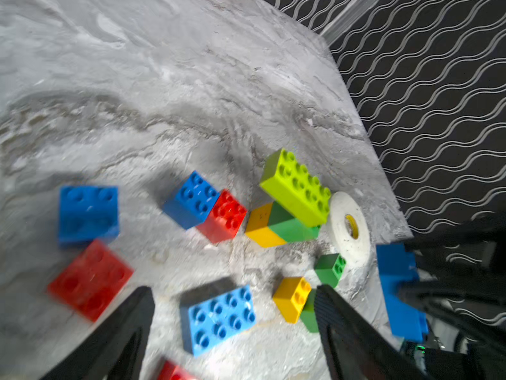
In the image, is the white tape roll down or up with respect to the light blue oblong brick at (219, 318)?
up
From the camera's view, does the light blue oblong brick at (219, 318) sit to the right or to the left of the white tape roll?
left
Which way along the image's horizontal axis does the white tape roll need to go to meet the yellow brick at (261, 225)? Reply with left or right.
left
Take the light blue oblong brick at (219, 318) as the reference point: in the frame, is the yellow brick at (261, 225) up or down from it?
up
The white tape roll stays put; to reach it, must the yellow brick at (261, 225) move farther from the camera or closer to it?
farther
So to get the white tape roll to the light blue oblong brick at (219, 318), are we moving it closer to the camera or farther from the camera?
closer
